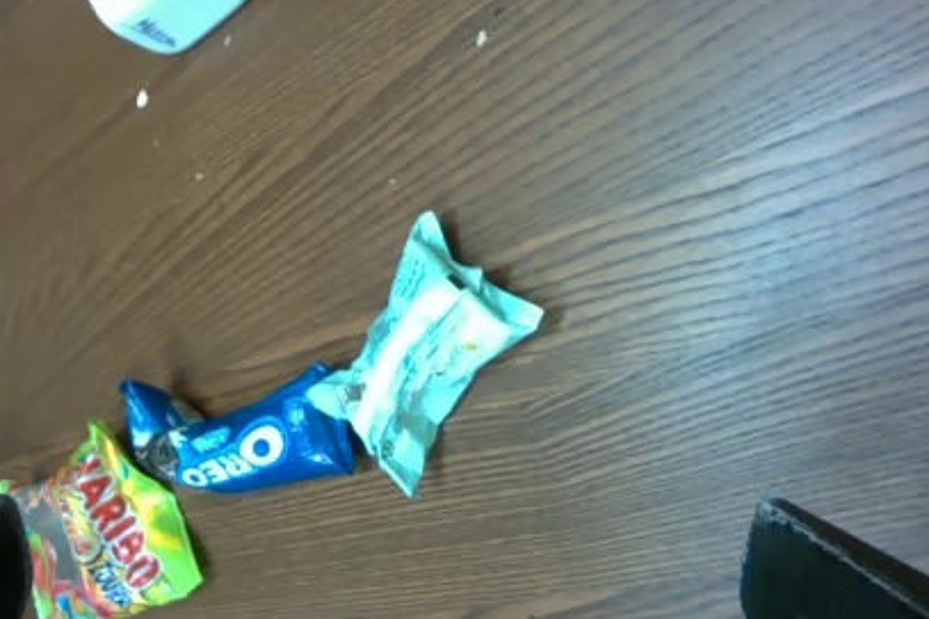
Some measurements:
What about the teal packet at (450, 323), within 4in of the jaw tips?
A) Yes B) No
B) No
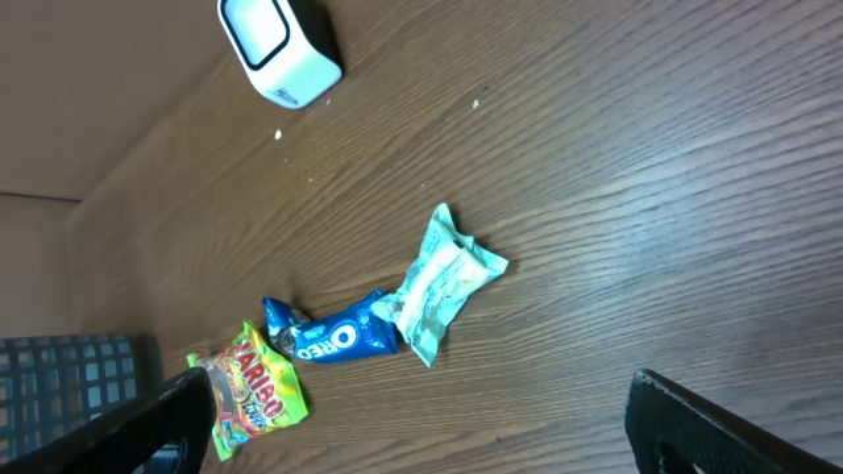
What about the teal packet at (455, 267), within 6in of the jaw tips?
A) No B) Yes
A) No
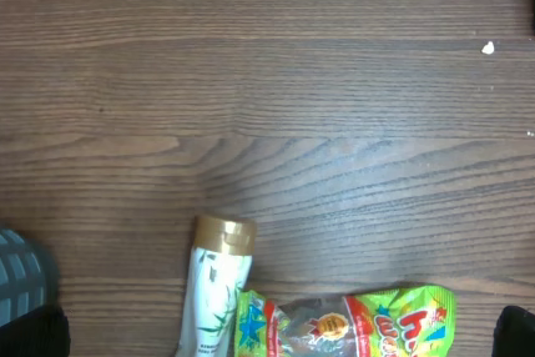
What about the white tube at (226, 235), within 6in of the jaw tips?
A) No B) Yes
A) No
